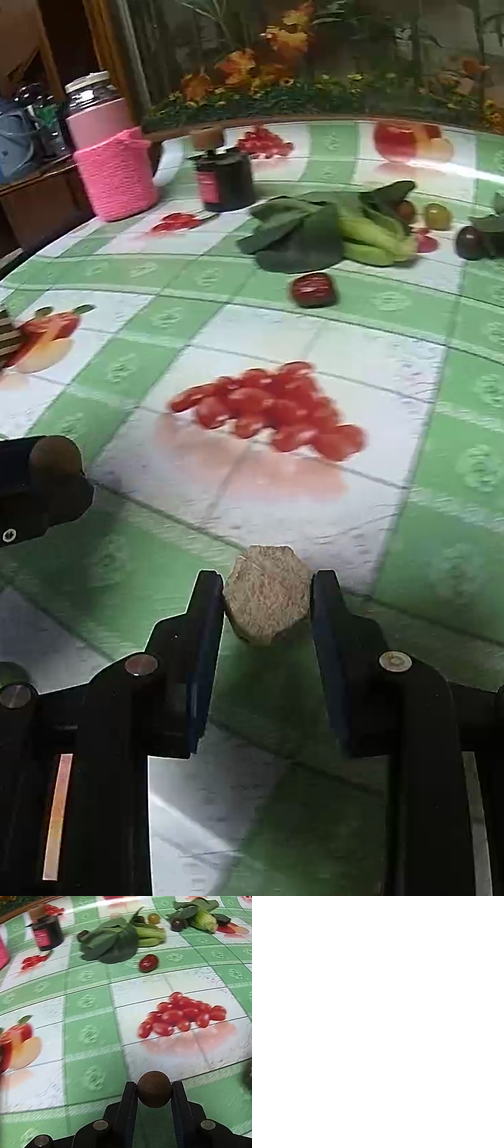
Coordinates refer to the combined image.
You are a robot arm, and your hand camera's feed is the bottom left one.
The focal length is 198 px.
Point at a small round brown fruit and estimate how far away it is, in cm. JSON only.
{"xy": [155, 1090], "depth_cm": 11.0}
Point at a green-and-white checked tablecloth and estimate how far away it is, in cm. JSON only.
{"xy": [227, 980], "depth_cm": 23.2}
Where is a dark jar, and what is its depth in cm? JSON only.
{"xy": [46, 932], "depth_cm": 28.3}
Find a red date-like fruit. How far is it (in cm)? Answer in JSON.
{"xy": [149, 963], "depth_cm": 23.3}
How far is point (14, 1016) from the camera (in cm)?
21.0
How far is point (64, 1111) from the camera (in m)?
0.14
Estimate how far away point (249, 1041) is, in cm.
17.8
